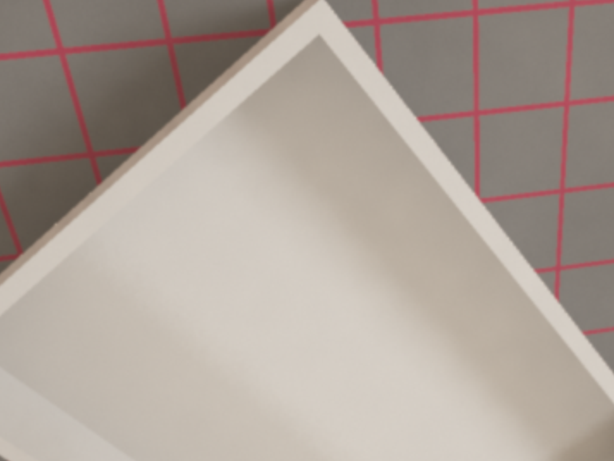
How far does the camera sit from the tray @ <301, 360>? Close to 22.9 centimetres.
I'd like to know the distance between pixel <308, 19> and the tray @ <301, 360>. Straight line: 11.5 centimetres.
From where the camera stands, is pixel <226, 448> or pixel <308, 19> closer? I'd say pixel <308, 19>.
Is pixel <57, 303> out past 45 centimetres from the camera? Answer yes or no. No
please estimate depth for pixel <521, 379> It's about 23.6 centimetres away.
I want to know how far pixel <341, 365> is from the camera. 23.1 centimetres.
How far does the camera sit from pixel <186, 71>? Approximately 19.5 centimetres.
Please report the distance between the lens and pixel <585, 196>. Approximately 21.2 centimetres.
